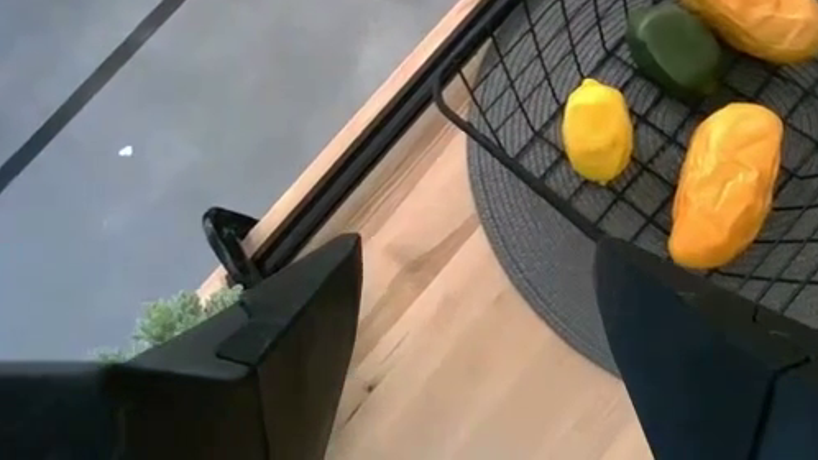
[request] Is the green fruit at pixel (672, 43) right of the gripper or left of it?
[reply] right
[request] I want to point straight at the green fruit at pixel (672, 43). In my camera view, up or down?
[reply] up
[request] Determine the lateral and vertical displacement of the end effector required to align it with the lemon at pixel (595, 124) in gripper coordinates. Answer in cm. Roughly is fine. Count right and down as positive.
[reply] (+9, +4)
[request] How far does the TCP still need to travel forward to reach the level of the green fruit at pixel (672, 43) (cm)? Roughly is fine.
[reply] 27
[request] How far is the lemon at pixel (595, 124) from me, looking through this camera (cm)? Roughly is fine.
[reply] 35
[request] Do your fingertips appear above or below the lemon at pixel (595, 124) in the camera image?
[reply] below
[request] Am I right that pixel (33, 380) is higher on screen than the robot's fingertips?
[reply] no
